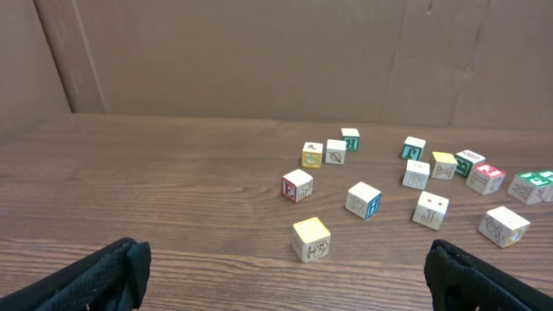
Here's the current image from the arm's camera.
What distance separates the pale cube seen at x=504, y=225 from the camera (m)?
Somewhere near 0.303 m.
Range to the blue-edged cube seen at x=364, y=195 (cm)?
I'd estimate 34.1 cm.
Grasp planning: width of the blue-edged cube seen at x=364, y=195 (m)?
About 0.042 m across.
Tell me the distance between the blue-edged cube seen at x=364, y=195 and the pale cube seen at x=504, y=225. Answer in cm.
That's roughly 15.0 cm.
